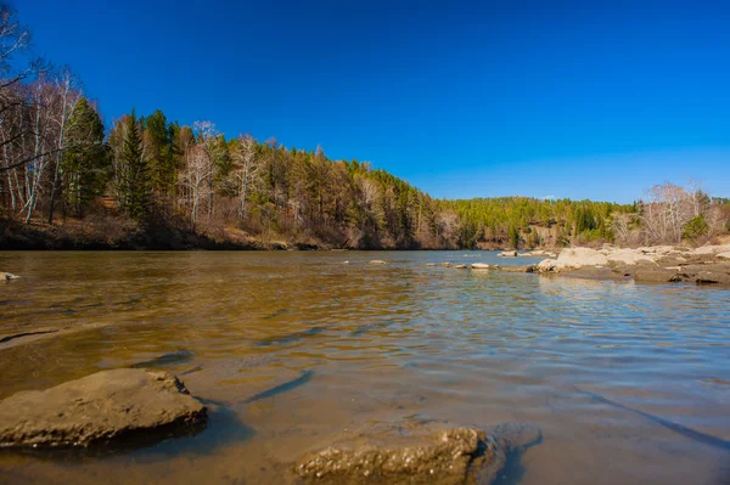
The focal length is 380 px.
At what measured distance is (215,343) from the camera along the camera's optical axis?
17.2ft

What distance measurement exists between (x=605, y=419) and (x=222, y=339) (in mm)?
4653

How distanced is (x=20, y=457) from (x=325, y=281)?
39.0 ft

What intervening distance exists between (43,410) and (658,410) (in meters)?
4.71

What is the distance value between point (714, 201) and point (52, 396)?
101 m

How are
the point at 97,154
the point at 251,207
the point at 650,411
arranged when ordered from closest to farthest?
the point at 650,411
the point at 97,154
the point at 251,207

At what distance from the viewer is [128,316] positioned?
22.5 ft

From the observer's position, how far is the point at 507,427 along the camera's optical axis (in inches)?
111

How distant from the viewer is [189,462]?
2326 mm

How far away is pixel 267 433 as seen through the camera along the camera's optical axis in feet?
8.86

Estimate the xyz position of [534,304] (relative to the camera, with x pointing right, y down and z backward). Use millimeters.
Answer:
(4140, 1514, -9211)

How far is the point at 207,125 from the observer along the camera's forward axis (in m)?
46.6

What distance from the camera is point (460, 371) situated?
412cm

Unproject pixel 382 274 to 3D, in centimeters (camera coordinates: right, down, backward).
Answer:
(85, 153, -1822)

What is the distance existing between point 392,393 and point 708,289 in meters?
14.1

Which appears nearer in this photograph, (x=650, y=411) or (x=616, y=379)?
(x=650, y=411)

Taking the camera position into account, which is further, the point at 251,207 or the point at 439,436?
the point at 251,207

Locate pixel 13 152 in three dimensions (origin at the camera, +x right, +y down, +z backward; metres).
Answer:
(-31.23, -8.01, -33.59)

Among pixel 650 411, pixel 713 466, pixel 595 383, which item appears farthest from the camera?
pixel 595 383

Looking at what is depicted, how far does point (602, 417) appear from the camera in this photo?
2996mm

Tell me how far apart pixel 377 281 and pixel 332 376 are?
10.7 metres

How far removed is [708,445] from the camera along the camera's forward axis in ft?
8.36

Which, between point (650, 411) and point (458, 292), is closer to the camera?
point (650, 411)
